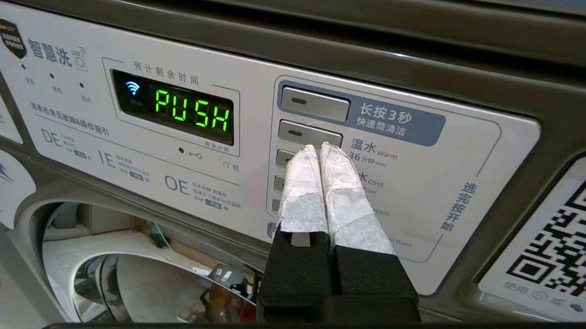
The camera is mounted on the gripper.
[request] Estimate, in the real 3D scene, the distance from the spot at column 167, row 175 to the spot at column 541, row 240. (Unit: centimetres) Number only.
[reply] 20.0
[request] Which lies at the greater depth: the spot at column 167, row 175 or the spot at column 543, row 292?
[reply] spot at column 167, row 175
[request] Which of the spot at column 100, row 49 or the spot at column 217, row 34 is the shorter distance from the camera?
[reply] spot at column 217, row 34
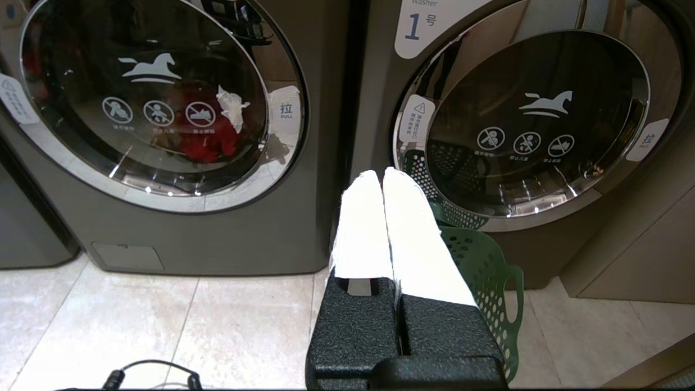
[request] Estimate, in the real 3D scene, the distance from the spot at column 252, row 50 to the spot at column 553, row 227. (Unit: centimetres) Number only.
[reply] 78.8
[request] Which lies at the greater depth: the spot at column 372, row 34 or the spot at column 132, row 380?
[reply] spot at column 132, row 380
[request] Which of the spot at column 273, row 16 or the spot at column 204, row 346 is the shorter distance from the camera?
[reply] spot at column 273, row 16
